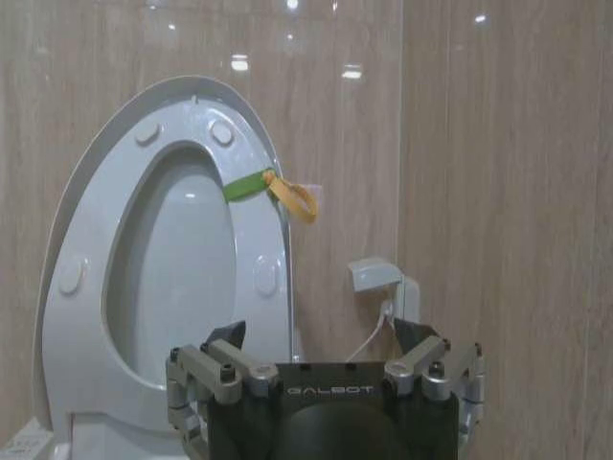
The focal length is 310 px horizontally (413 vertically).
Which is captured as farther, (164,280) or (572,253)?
(164,280)

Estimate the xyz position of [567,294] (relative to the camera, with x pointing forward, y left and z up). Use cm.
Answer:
(34.2, -29.2, -5.1)

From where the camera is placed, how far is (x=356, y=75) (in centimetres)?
83.1

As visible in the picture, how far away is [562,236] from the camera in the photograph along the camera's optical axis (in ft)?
1.147

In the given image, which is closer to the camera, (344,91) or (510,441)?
(510,441)

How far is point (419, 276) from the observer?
740 mm

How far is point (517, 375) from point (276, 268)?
35.8 cm

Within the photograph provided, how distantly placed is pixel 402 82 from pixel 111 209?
28.61 inches

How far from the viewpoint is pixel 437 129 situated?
67.4 centimetres

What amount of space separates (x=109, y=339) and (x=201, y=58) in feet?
1.921

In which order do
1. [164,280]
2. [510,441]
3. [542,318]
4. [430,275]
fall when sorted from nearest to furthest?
1. [542,318]
2. [510,441]
3. [164,280]
4. [430,275]

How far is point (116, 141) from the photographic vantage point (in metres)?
0.545

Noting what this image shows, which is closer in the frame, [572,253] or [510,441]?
[572,253]

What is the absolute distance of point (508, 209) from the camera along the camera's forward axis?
44.3 cm

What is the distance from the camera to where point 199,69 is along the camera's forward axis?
0.807 metres

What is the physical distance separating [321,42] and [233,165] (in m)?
0.459

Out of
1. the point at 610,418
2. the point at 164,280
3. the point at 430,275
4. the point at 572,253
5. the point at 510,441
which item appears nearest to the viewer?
the point at 610,418

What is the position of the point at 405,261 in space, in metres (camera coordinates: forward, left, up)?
(0.814, -0.256, -0.052)

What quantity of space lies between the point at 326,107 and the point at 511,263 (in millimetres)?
542

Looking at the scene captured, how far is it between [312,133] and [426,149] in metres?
0.289

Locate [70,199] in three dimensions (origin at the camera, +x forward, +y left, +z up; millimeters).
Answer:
(502, 396, 43)

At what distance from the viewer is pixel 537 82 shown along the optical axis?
39.2 centimetres

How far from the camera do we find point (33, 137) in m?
0.775
